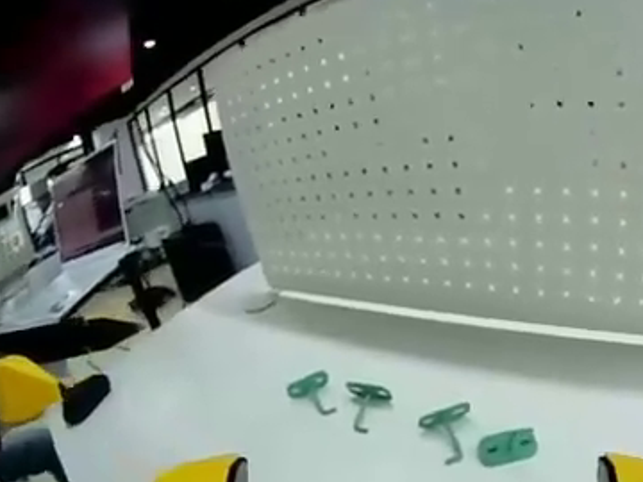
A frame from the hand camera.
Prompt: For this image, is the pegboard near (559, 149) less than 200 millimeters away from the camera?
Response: nope

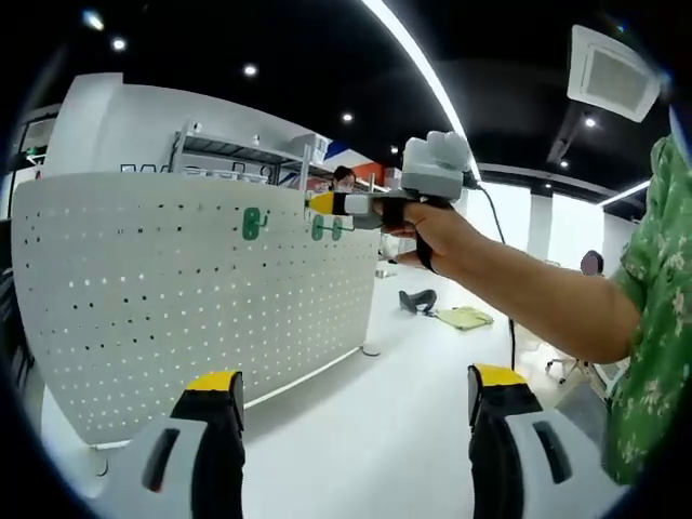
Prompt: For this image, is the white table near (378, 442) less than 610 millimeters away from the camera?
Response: yep

